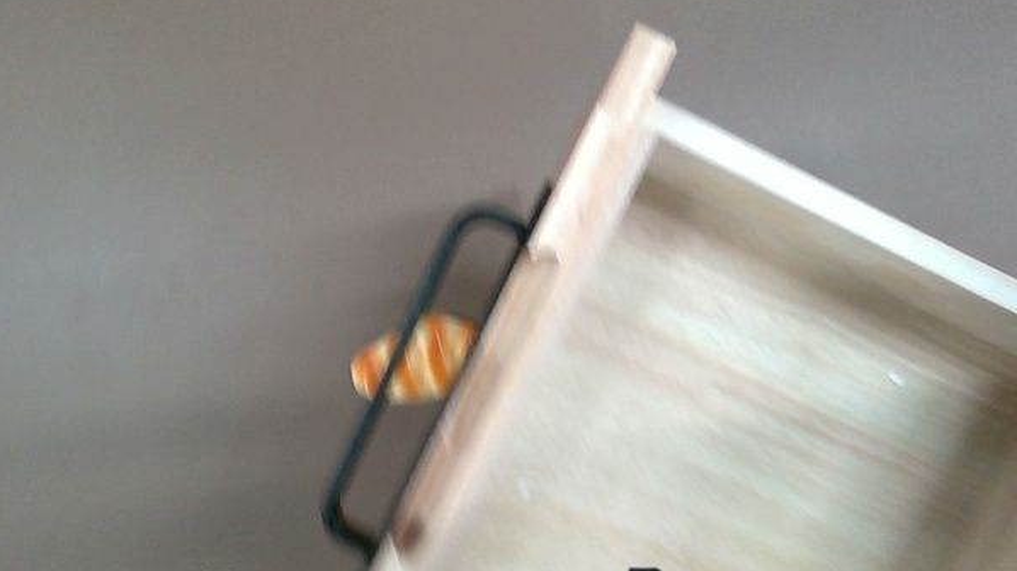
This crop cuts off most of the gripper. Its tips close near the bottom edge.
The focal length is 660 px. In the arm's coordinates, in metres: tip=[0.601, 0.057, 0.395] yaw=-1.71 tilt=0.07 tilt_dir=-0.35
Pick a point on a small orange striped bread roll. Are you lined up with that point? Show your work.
Small orange striped bread roll: pixel (441, 342)
Where the gripper would land: (443, 440)
Offset right in the picture: about -0.009 m
Offset up in the picture: about 0.014 m
Picture right, in the arm's axes = (cos(yaw), sin(yaw)) = (cos(-1.71), sin(-1.71)) = (-0.139, -0.990)
Picture up, in the arm's axes = (-sin(yaw), cos(yaw)) = (0.990, -0.139)
Move = offset right * picture right + offset up * picture up = -0.009 * (-0.139, -0.990) + 0.014 * (0.990, -0.139) = (0.015, 0.007) m
New position = tip + move = (0.601, 0.057) + (0.015, 0.007) = (0.616, 0.064) m
Length of the move = sqrt(0.015^2 + 0.007^2) = 0.017 m
Lined up (within 0.02 m)? 0.017 < 0.02, so yes
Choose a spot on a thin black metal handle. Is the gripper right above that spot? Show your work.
Thin black metal handle: pixel (354, 534)
Where the gripper would land: (443, 440)
Offset right in the picture: about -0.047 m
Offset up in the picture: about -0.061 m
Picture right, in the arm's axes = (cos(yaw), sin(yaw)) = (cos(-1.71), sin(-1.71)) = (-0.139, -0.990)
Picture up, in the arm's axes = (-sin(yaw), cos(yaw)) = (0.990, -0.139)
Move = offset right * picture right + offset up * picture up = -0.047 * (-0.139, -0.990) + (-0.061) * (0.990, -0.139) = (-0.054, 0.055) m
New position = tip + move = (0.601, 0.057) + (-0.054, 0.055) = (0.547, 0.112) m
Length of the move = sqrt((-0.054)^2 + 0.055^2) = 0.077 m
Lined up (within 0.02 m)? 0.077 >= 0.02, so no
